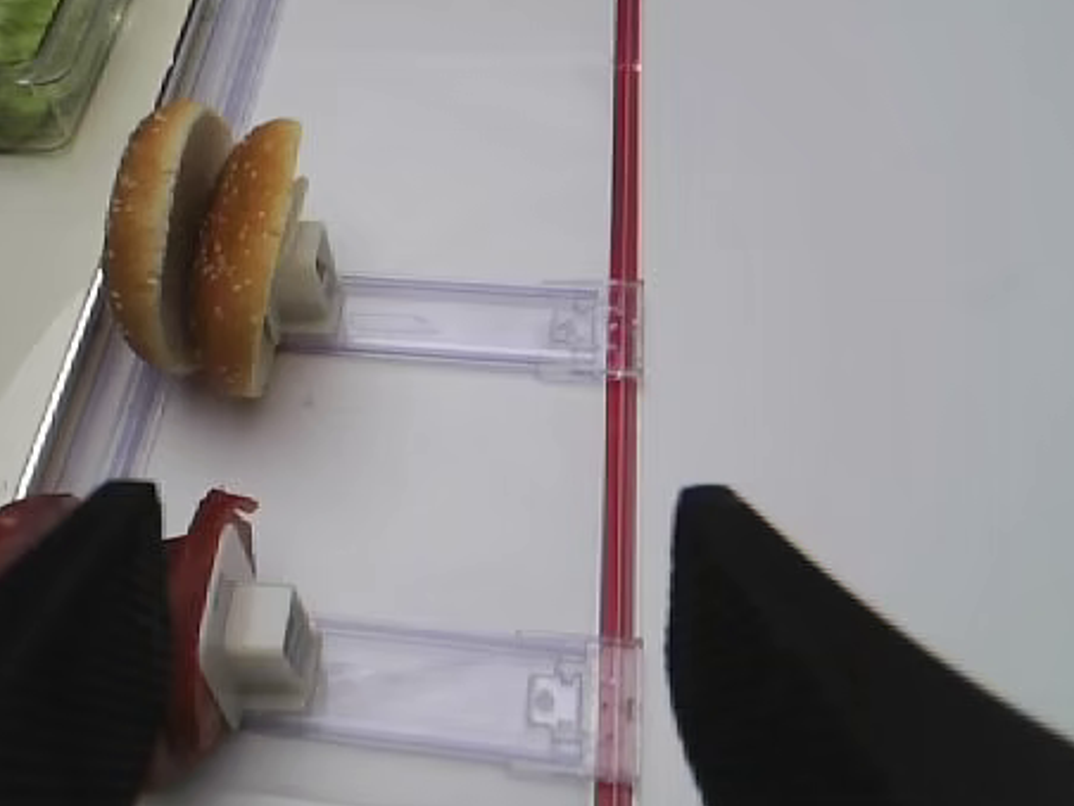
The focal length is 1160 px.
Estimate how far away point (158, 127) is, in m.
0.35
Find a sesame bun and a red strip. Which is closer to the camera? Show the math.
Sesame bun: at (179, 146), depth ~ 35.0 cm
Red strip: at (611, 800), depth ~ 31.8 cm
Comparison: 31.8 < 35.0
Answer: red strip
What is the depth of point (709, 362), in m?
0.40
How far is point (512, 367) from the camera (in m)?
0.40
